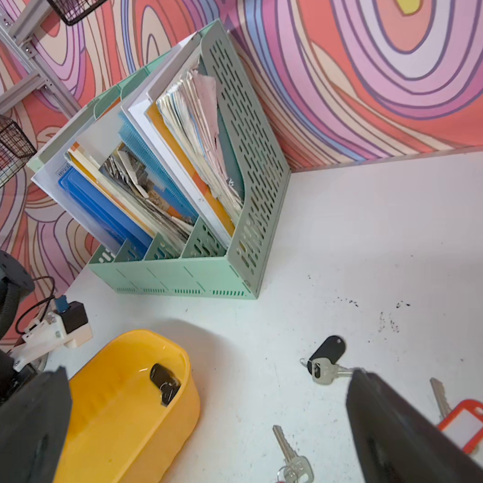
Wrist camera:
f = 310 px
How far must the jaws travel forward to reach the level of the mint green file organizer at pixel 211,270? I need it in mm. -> roughly 289 millimetres
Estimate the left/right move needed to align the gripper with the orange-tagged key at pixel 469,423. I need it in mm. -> 205 millimetres right
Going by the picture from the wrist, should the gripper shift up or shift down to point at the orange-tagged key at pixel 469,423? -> down
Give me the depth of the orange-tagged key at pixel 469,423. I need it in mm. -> roughly 245 millimetres
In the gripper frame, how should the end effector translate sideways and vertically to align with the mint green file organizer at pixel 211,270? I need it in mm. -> 6 millimetres left, 166 millimetres down
